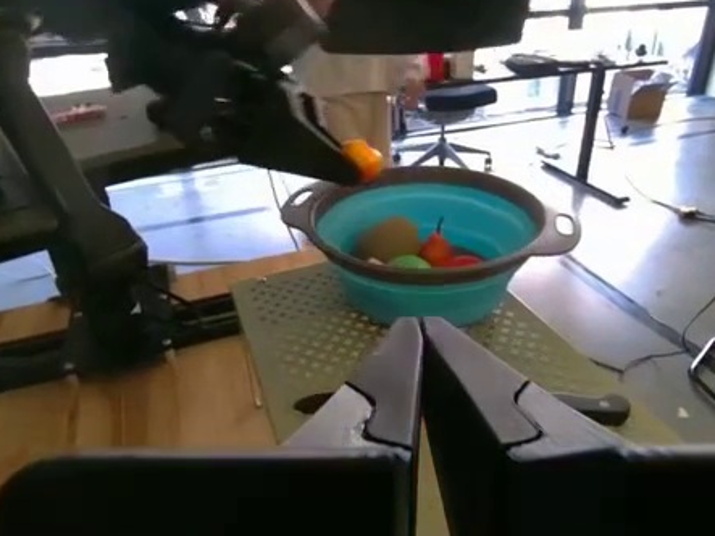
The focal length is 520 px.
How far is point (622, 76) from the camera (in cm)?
424.3
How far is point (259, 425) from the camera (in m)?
0.536
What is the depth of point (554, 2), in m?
4.045
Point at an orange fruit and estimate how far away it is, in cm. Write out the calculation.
Position in the image: (363, 155)
Opposite edges: (353, 140), (376, 175)
Apparent size = √((376 - 353)² + (175 - 140)²) = 42 px
True size ≈ 2.9 cm
Depth = focal length · true size / apparent size = 520 · 2.9 / 42 = 35.9 cm
